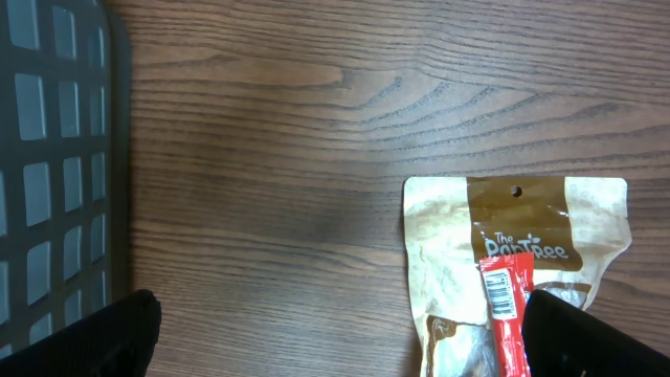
**How far ahead along the tool axis is the tan pouch from the TCP (cm)? No need to be exact.**
Depth-wise, along the approach, the tan pouch lies in front of the fingers by 13 cm.

**How far am I from the barcode label, measured at the fingertips (cm)? No need to be exact.**
From the end effector fingertips to the barcode label it is 17 cm.

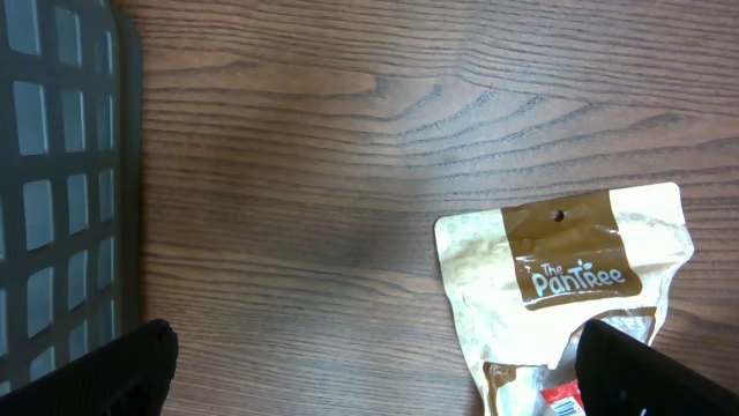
**How far ahead along the tool axis is the dark grid from the TCP (cm)? No need to be exact.**
Depth-wise, along the approach, the dark grid lies in front of the fingers by 7 cm.

**How far am I from the tan Pantree snack pouch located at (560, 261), measured at the fingertips (cm)? No need to be exact.**
From the end effector fingertips to the tan Pantree snack pouch it is 20 cm.

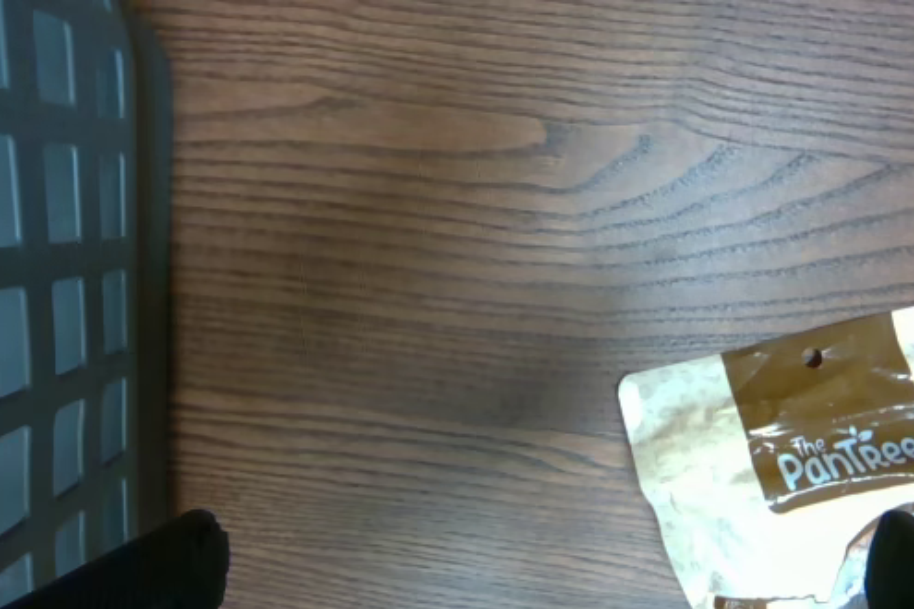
**How far ahead along the tool axis is the tan Pantree snack pouch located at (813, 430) from the TCP (cm)? No need to be exact.**
Depth-wise, along the approach, the tan Pantree snack pouch lies in front of the fingers by 14 cm.

**How far am I from the dark grid, measured at the fingertips (cm)? No need to be exact.**
From the end effector fingertips to the dark grid it is 15 cm.

